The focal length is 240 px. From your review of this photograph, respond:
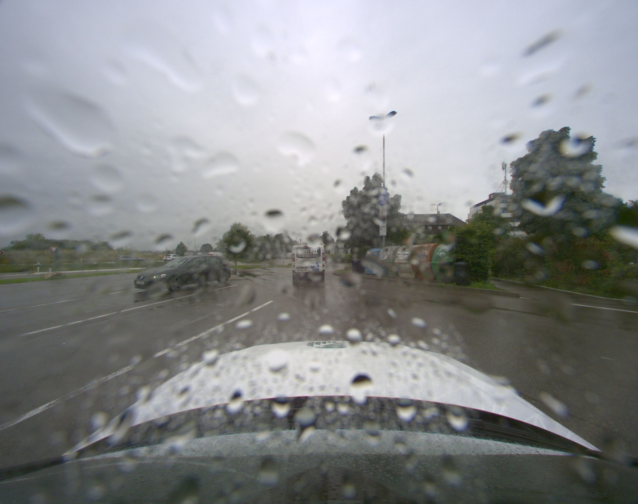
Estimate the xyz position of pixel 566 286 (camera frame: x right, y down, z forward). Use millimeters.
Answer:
(9459, 1372, 9314)

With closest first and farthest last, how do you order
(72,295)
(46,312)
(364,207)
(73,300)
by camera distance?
(46,312), (73,300), (72,295), (364,207)

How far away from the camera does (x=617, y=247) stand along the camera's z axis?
7.50 meters

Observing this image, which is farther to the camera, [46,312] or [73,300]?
[73,300]

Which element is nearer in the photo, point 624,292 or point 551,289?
point 624,292

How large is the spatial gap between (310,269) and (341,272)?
4.18 meters

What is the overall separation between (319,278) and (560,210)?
36.7ft

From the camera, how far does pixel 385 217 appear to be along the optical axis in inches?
620

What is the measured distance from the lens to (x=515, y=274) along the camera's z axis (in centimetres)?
1413

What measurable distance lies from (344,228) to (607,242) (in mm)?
14147

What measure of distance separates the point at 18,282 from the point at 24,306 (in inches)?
351

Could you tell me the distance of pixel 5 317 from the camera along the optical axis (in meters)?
6.10

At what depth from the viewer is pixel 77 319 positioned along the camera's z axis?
5.79 m

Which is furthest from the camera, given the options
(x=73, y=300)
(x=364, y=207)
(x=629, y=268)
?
(x=364, y=207)

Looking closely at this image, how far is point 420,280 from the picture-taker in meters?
11.2

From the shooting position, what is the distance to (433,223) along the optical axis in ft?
204

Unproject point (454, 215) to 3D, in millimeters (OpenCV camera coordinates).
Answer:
(35472, -9320, 64655)

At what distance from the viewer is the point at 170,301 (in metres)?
7.67

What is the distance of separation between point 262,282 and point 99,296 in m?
6.22

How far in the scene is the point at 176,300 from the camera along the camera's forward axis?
312 inches

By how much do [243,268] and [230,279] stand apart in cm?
1338

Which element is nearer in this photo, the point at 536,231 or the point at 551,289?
the point at 551,289

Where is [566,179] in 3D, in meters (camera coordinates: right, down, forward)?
(10.10, -2.92, 9.91)
